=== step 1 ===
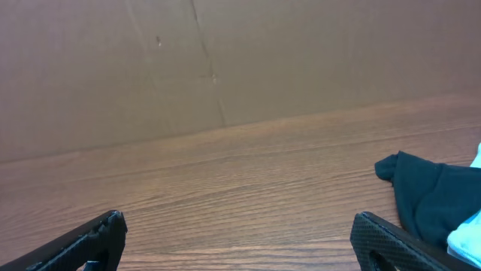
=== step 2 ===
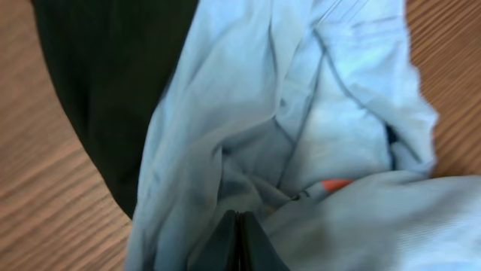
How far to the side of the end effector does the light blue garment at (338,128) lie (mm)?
right 69 mm

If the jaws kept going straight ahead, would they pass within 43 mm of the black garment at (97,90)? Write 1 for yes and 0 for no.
0

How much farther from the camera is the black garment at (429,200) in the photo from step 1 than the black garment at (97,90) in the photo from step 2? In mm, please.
132 mm

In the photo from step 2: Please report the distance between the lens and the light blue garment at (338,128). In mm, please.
169 mm

